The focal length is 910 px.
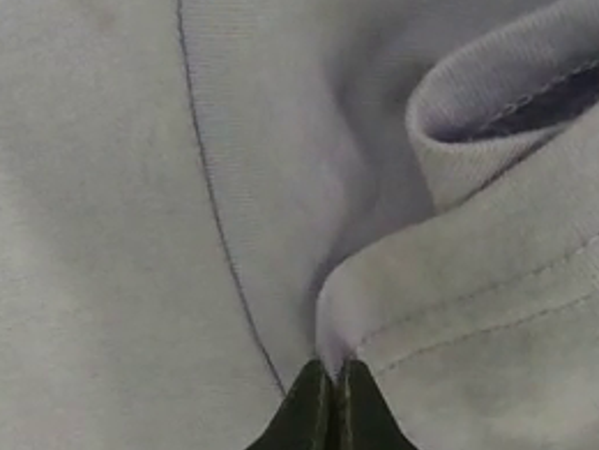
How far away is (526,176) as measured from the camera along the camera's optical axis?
11.7 centimetres

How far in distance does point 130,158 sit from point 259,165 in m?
0.020

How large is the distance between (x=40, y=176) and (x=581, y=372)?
88 millimetres

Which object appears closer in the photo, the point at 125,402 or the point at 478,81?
the point at 478,81

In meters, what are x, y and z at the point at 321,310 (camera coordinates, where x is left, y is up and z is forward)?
(-0.004, -0.013, 0.142)

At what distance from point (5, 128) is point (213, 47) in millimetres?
36

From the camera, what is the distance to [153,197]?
0.144m

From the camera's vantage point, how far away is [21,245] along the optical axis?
151 mm

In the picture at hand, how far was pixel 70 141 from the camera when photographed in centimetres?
14.1

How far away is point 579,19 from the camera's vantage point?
11.0cm

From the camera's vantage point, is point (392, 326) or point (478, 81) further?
point (392, 326)

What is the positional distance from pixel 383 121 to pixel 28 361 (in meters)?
0.078

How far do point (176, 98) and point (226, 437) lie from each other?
0.062 metres

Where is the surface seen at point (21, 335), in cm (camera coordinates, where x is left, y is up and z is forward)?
(4.8, -1.9, 16.0)

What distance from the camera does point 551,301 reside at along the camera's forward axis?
0.125 metres

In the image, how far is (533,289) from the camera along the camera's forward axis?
12.5cm

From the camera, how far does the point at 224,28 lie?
0.129m

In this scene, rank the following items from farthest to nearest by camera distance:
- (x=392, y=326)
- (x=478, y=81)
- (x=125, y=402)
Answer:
(x=125, y=402)
(x=392, y=326)
(x=478, y=81)

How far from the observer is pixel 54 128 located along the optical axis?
0.141 m

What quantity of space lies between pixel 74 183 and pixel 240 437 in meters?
0.053

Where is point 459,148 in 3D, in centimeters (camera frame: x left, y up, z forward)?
(-2.1, 1.0, 11.6)

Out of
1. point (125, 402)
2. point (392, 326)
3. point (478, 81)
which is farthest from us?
point (125, 402)
